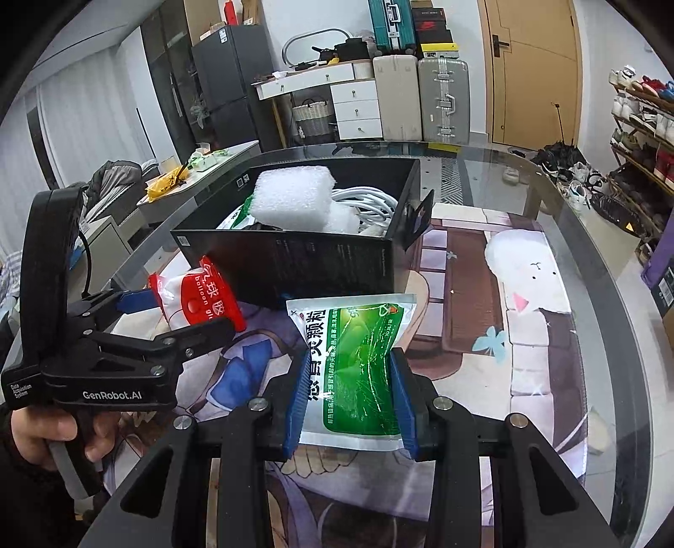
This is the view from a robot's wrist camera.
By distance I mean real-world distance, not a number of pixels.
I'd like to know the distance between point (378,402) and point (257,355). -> 9.8 centimeters
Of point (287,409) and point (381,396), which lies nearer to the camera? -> Point (287,409)
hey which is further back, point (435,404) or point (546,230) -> Point (546,230)
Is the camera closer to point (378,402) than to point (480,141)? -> Yes
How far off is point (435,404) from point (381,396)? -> 3.4 centimeters
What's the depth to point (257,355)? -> 16.8 centimeters
